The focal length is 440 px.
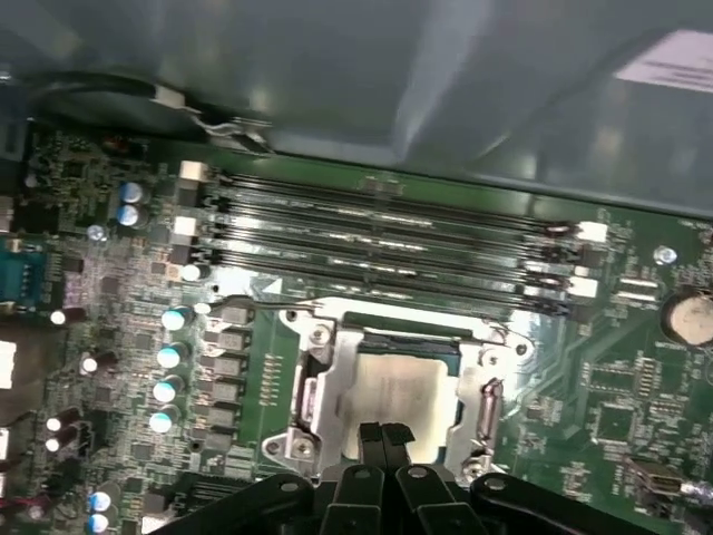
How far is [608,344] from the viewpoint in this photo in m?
0.180

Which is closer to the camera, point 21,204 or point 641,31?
point 641,31

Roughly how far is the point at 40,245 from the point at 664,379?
10.27 inches

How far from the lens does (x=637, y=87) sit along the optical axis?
0.077 m

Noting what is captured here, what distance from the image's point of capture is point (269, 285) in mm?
178

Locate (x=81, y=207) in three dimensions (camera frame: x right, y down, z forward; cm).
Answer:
(-10.9, -2.6, 17.6)

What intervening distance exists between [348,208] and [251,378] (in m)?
0.079

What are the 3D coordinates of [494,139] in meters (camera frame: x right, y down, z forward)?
(0.039, -0.037, 0.122)

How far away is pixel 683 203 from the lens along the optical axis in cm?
16.5

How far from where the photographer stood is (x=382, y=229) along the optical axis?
17.6 centimetres

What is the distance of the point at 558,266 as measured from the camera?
0.171 m

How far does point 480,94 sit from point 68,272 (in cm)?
17.0

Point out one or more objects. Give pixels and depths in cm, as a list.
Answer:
- cpu cover [319, 385]: 17.4 cm

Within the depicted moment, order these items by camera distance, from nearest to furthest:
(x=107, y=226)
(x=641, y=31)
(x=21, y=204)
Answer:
(x=641, y=31) < (x=21, y=204) < (x=107, y=226)

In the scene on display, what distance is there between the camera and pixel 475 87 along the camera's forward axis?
89 mm

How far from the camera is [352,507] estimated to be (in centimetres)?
9.2

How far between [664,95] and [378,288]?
116 mm

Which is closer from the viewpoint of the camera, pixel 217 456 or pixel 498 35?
pixel 498 35
